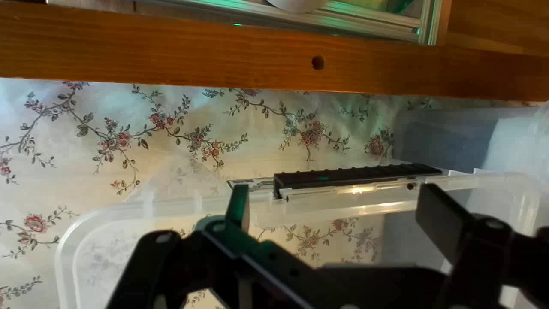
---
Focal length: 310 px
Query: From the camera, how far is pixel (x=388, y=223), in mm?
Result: Around 611 mm.
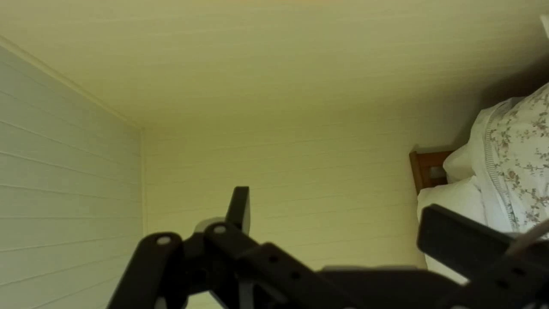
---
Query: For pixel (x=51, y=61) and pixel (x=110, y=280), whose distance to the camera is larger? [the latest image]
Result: Pixel (x=110, y=280).
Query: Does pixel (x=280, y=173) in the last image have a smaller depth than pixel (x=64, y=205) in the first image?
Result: No.
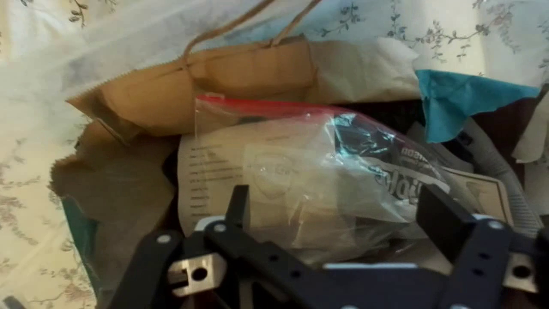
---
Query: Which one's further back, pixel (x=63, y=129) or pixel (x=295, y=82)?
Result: Pixel (x=63, y=129).
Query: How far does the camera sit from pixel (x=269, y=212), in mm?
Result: Around 234 mm.
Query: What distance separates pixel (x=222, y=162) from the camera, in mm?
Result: Around 247 mm.
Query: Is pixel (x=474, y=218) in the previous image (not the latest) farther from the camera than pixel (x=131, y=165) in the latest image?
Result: Yes.
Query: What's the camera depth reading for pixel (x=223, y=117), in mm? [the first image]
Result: Around 456 mm.
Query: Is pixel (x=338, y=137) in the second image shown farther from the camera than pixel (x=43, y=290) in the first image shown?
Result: Yes.
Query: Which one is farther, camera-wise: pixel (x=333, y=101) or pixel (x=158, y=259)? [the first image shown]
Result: Pixel (x=333, y=101).
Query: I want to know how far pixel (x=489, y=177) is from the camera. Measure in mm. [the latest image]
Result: Around 207 mm.
